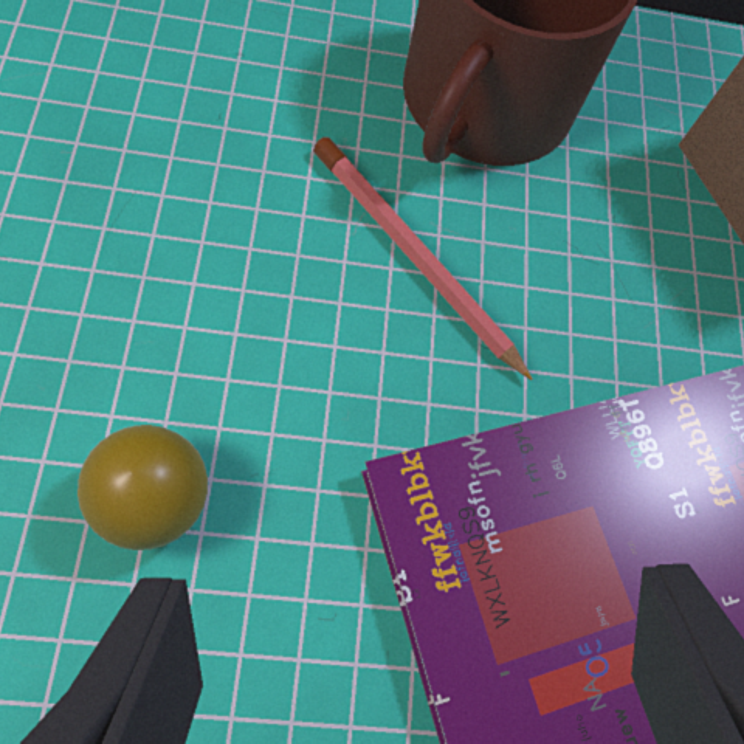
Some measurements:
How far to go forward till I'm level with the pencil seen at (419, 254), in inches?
Around 9.6 in
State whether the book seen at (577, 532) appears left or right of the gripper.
Right
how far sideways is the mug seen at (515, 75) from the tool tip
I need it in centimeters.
Right by 4.5 cm
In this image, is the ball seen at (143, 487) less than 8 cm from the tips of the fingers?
No
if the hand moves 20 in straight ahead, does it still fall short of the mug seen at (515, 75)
No
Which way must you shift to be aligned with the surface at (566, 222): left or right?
Right
